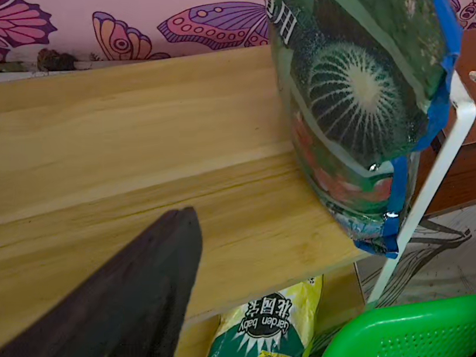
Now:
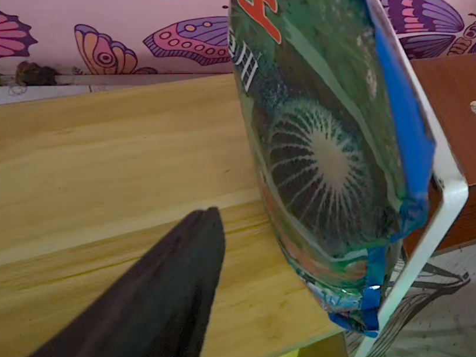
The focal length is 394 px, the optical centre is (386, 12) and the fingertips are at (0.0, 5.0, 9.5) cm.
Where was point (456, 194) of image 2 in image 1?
[467, 112]
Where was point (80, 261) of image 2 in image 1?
[138, 203]
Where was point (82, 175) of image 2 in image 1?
[130, 133]
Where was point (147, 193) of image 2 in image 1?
[188, 147]
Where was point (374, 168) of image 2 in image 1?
[403, 88]
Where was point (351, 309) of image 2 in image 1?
[374, 236]
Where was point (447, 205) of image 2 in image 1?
[460, 121]
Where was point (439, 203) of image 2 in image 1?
[454, 120]
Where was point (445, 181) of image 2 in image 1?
[458, 102]
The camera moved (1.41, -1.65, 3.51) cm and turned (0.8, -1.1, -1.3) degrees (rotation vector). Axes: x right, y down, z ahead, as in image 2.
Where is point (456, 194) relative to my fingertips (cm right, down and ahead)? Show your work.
Match in image 1: (467, 112)
Lens distortion: small
Without the rotation = (467, 112) rotated by (-0.8, 1.1, 1.3) degrees = (473, 120)
Parallax in y = 120 - 194 = -74 px
Pixels from centre = 120 - 12 = 108 px
Depth = (focal length × move down - pixels from centre × move ahead) / parallax = (394 × (-1.65) - 108 × 3.51) / (-74) = (-650.1 - 379.08) / (-74) = -1029.18 / (-74) = 13.9 cm
Right of the camera ≈ 2.5 cm
Down from the camera ≈ 6.0 cm
From the fingertips = (right, down, depth) - fingertips = (2.5, 6.0, 13.9) - (0.0, 5.0, 9.5) = (2.5, 1.0, 4.4) cm
Would closing now pinch that exact spot? no
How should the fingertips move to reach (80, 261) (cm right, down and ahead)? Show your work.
Match in image 1: (138, 203)
Lens distortion: small
Without the rotation = (138, 203) rotated by (-0.8, 1.1, 1.3) degrees = (143, 202)
Parallax in x = 143 - 80 = 63 px
Pixels from centre = 143 - 386 = -243 px
Depth = (focal length × move right - pixels from centre × move ahead) / parallax = (394 × 1.41 - (-243) × 3.51) / 63 = (555.54 - (-852.93)) / 63 = 1408.47 / 63 = 22.4 cm
Right of the camera ≈ -17.3 cm
Down from the camera ≈ 13.3 cm
From the fingertips = (right, down, depth) - fingertips = (-17.3, 13.3, 22.4) - (0.0, 5.0, 9.5) = (-17.3, 8.3, 12.9) cm
Would closing now pinch that exact spot? no
